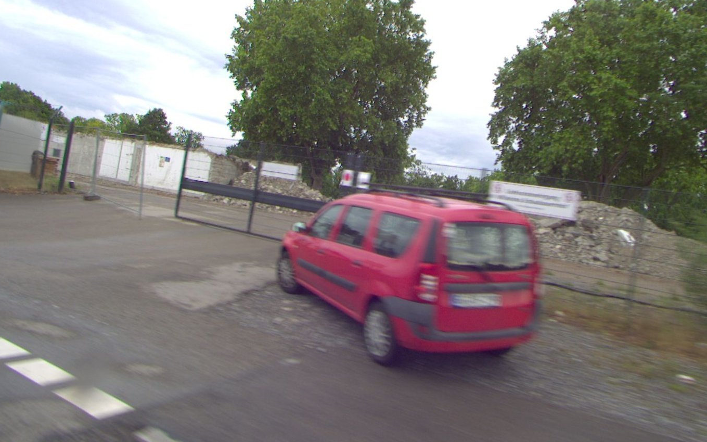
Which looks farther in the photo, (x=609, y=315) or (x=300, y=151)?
(x=300, y=151)

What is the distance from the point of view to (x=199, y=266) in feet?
29.0

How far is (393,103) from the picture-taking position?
5594 cm

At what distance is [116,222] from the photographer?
40.1ft

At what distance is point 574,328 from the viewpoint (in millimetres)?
6979

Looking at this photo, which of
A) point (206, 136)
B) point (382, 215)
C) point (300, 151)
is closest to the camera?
point (382, 215)

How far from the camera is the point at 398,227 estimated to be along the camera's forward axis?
7.66 meters

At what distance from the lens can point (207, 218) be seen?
14034 mm

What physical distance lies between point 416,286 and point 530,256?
1315 millimetres

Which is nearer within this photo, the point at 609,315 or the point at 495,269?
the point at 495,269

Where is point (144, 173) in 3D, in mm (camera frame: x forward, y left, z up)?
(30682, 12134, 2690)

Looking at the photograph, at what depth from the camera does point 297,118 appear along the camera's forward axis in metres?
51.4

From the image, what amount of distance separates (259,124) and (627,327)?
54.0m

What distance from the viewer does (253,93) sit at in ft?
159

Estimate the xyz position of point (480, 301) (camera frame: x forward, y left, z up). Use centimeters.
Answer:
(470, -118, -71)

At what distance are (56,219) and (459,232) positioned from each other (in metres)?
10.5

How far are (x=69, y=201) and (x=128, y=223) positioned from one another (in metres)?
3.55

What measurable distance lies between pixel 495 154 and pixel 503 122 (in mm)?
2499

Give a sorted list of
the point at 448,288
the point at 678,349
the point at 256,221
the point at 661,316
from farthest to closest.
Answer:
the point at 256,221, the point at 661,316, the point at 678,349, the point at 448,288

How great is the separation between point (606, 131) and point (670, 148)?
372 inches

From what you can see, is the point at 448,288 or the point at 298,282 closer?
the point at 448,288

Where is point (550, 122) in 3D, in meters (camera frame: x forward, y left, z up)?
(37.94, -14.94, 7.17)

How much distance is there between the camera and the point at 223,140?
501 inches
